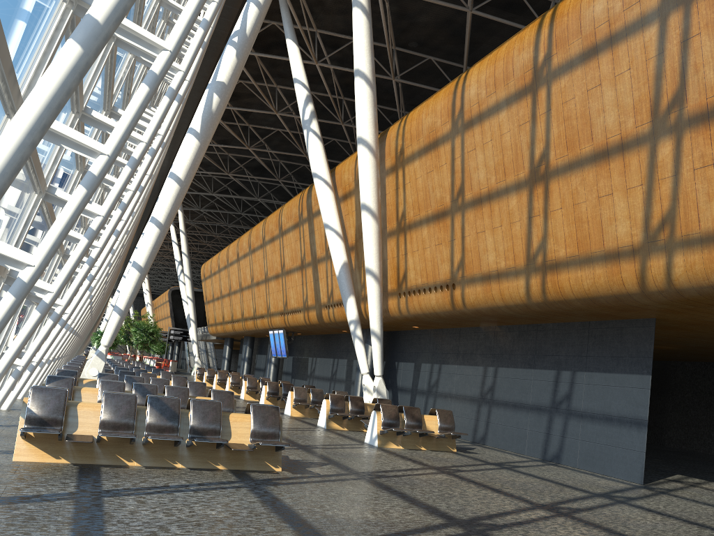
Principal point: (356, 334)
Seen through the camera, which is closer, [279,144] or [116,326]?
[116,326]

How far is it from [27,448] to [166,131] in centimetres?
601

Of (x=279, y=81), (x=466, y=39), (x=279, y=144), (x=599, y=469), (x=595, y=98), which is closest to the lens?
(x=595, y=98)

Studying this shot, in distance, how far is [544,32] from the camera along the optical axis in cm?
1066

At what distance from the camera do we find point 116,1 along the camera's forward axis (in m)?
2.79

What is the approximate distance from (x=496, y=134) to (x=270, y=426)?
295 inches

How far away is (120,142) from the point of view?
210 inches

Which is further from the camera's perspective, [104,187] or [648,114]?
[104,187]

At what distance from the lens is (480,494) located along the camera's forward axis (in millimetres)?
8284

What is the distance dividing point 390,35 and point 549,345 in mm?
19468

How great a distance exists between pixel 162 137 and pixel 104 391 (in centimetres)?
496

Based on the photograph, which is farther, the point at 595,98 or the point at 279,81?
the point at 279,81

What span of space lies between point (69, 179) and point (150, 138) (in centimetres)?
242

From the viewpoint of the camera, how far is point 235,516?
5.70 meters

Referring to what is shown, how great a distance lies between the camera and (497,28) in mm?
28375

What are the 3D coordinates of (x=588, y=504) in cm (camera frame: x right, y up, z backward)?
(317, -232, -843)

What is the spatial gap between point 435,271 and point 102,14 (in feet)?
40.8

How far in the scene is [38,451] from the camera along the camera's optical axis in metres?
7.27

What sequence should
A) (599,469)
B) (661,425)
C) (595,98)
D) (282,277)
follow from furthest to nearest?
(282,277) → (661,425) → (599,469) → (595,98)

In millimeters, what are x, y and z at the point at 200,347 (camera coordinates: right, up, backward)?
(-14950, -1184, -58709)

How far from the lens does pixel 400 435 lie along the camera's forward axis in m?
12.9

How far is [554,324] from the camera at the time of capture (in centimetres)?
1370

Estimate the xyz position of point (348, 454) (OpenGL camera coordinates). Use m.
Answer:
(-0.14, -2.12, -10.89)
